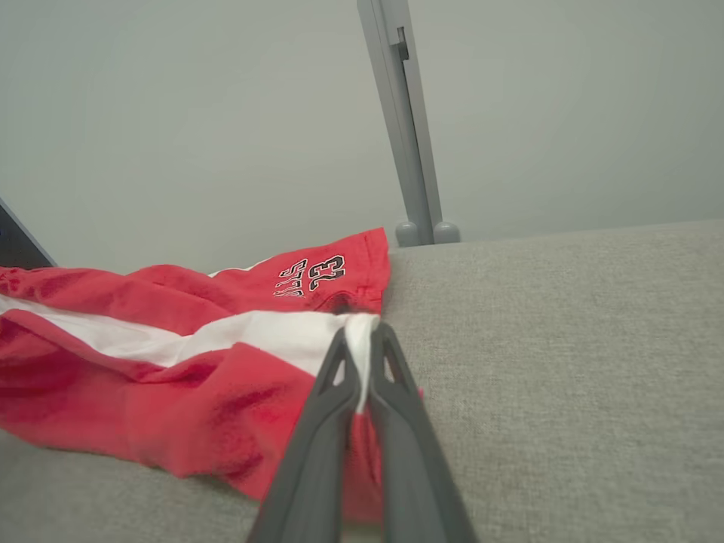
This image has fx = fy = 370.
Relative to the camera, the upright post seen at x=406, y=136 sits at a depth of 55.2 cm.
Comparing the spot at pixel x=162, y=158 and the printed leg seen at x=319, y=274, the more distant object is the spot at pixel x=162, y=158.
From the camera's viewpoint, the closer of the spot at pixel x=575, y=474 and the spot at pixel x=382, y=302 is the spot at pixel x=575, y=474.
The spot at pixel x=302, y=446 lies at roughly 6.4 cm from the camera.
